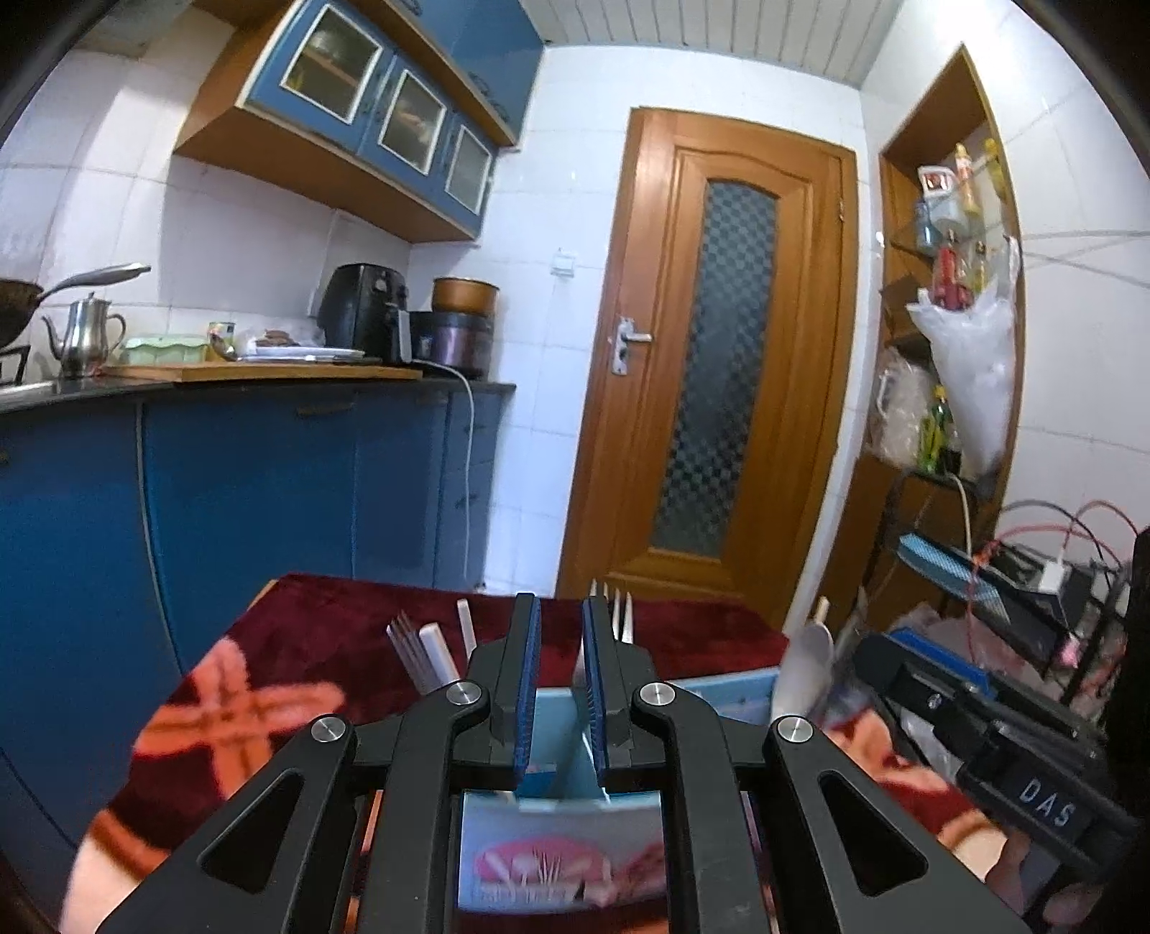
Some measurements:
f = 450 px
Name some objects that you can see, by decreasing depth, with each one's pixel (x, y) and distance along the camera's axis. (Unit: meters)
1. wooden door: [712, 415], 1.336 m
2. brown cooking pot: [464, 295], 1.280 m
3. wooden door: [400, 436], 0.968 m
4. black air fryer: [361, 304], 0.968 m
5. white plastic bag: [903, 394], 0.952 m
6. wooden door: [250, 498], 0.568 m
7. wooden cutting board: [215, 371], 0.420 m
8. metal fork: [402, 638], 0.146 m

